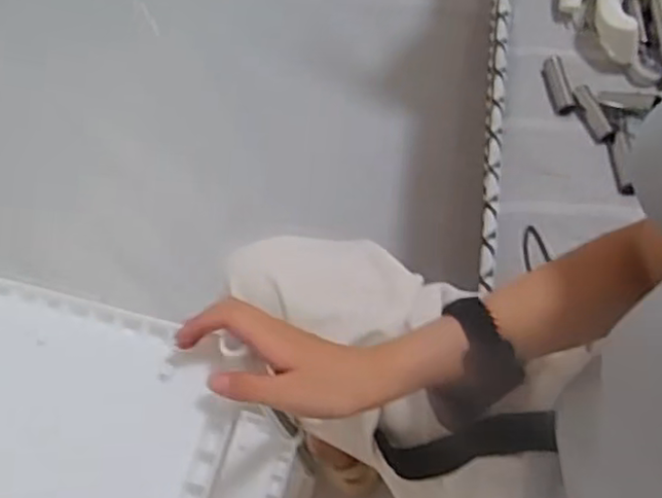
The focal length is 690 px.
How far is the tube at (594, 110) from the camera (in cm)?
82.1
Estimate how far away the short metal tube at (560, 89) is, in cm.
85.3
